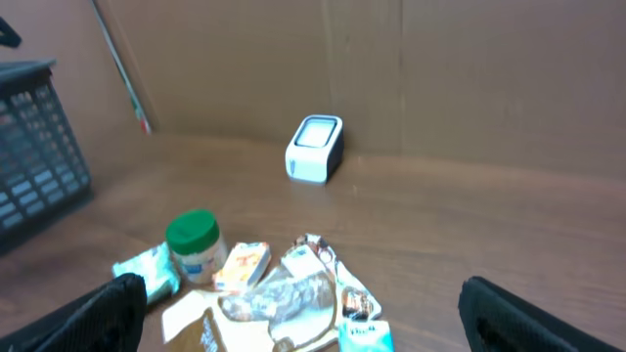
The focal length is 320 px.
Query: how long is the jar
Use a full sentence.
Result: The real-world length of the jar comes to approximately 9.2 cm.
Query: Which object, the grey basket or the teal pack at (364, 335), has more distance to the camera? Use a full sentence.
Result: Out of the grey basket and the teal pack at (364, 335), the one further from the camera is the grey basket.
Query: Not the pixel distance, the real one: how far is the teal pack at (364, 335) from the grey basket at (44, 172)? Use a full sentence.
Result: Taking depth into account, the teal pack at (364, 335) and the grey basket at (44, 172) are 63.6 cm apart.
